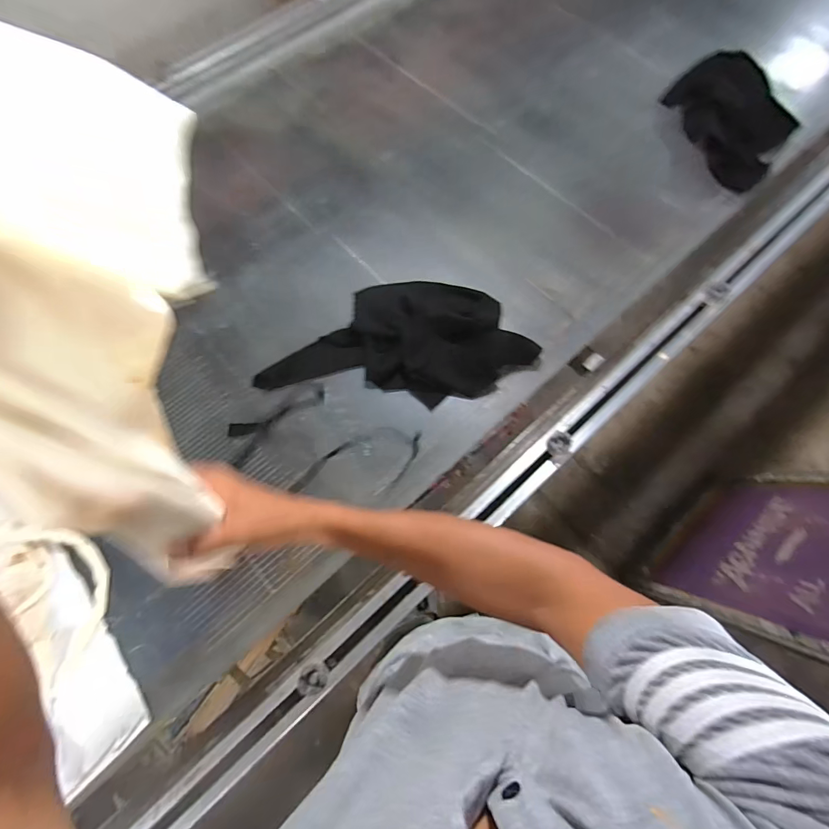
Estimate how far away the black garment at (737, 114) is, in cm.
96.9
